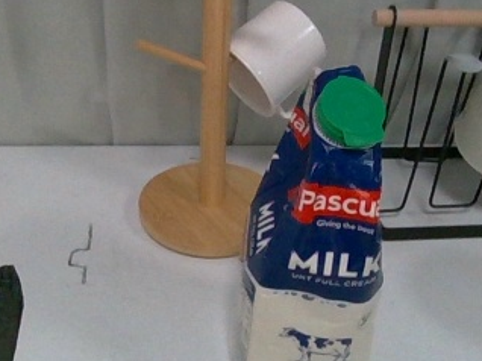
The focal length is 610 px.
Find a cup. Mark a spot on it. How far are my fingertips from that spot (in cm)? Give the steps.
Where the fingertips would meet: at (254, 273), depth ~ 10.2 cm
Cup: at (278, 52), depth ~ 45.9 cm
Ahead = object depth - fingertip depth = 45.9 - 10.2 = 35.7 cm
Right of the fingertips ~ 4.9 cm
Down from the fingertips ~ -9.2 cm
Total distance = sqrt(ahead**2 + right**2 + down**2) = sqrt(35.7**2 + 4.9**2 + (-9.2)**2) = 37.2 cm
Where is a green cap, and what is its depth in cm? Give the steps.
Pixel: (350, 113)
Edges: (315, 107), (384, 116)
Span in pixels = sqrt((384 - 315)**2 + (116 - 107)**2) = 70 px
True span ~ 3.0 cm
Distance from the camera = focal length * true span / span in pixels = 610 * 3.0 / 70 = 26.1 cm
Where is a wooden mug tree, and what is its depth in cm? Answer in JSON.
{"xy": [193, 205], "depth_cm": 52.4}
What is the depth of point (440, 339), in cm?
41.7
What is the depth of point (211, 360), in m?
0.40
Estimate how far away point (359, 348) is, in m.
0.32
